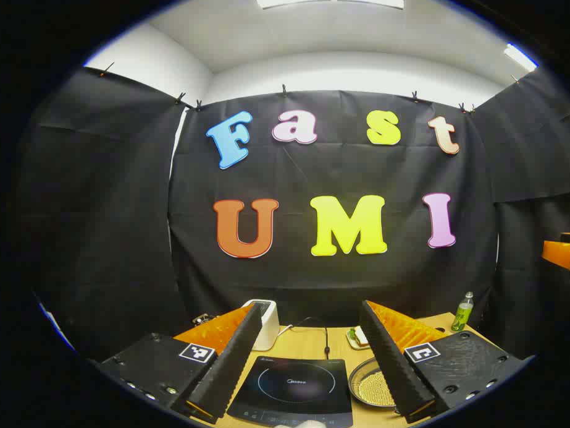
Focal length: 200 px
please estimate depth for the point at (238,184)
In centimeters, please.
87.1 centimeters
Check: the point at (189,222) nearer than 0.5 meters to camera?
Nope
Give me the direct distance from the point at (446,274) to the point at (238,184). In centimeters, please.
108.5 centimeters
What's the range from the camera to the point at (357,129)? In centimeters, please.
83.5 centimeters
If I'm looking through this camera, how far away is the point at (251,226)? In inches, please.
33.2 inches
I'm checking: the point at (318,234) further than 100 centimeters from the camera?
Nope
